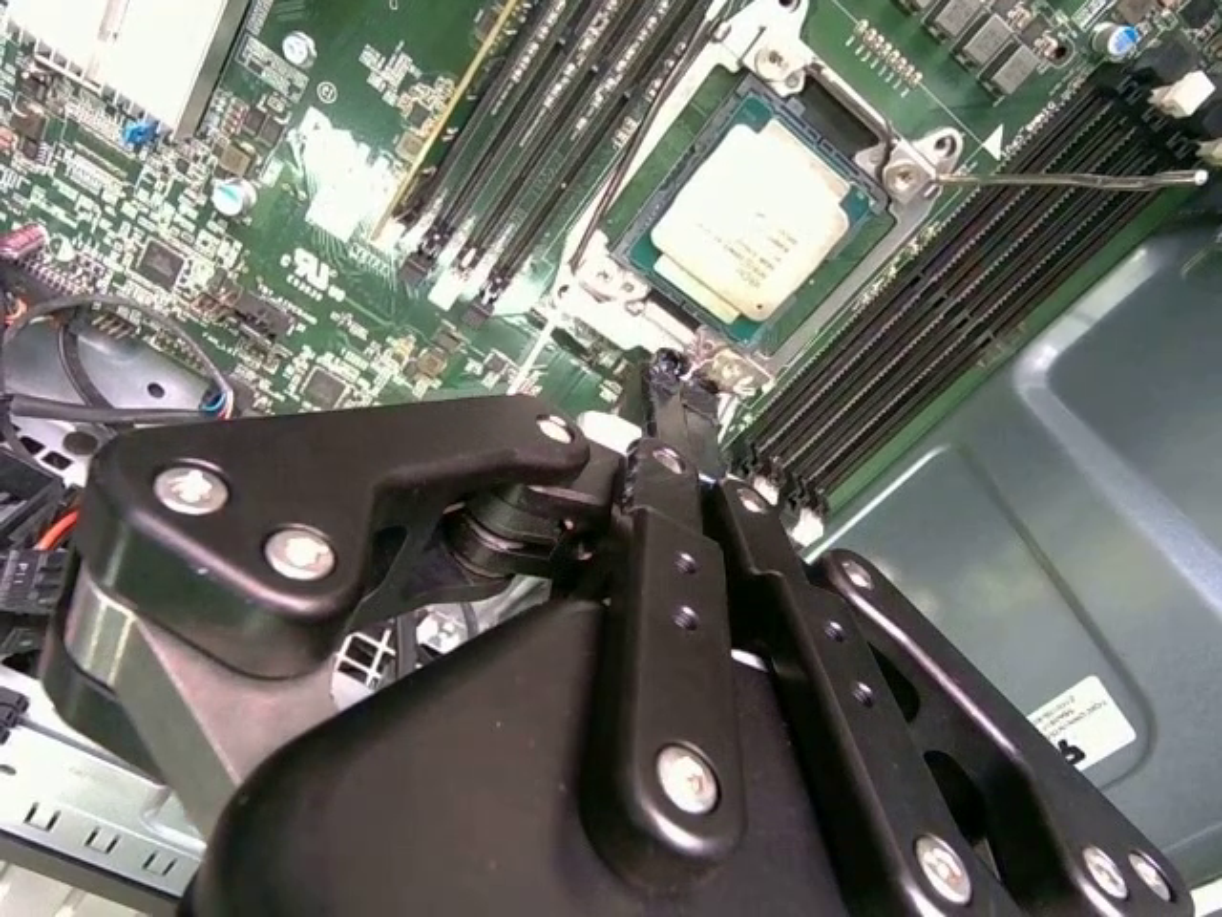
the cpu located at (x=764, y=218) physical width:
4.8 cm
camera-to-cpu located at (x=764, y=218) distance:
20.2 cm
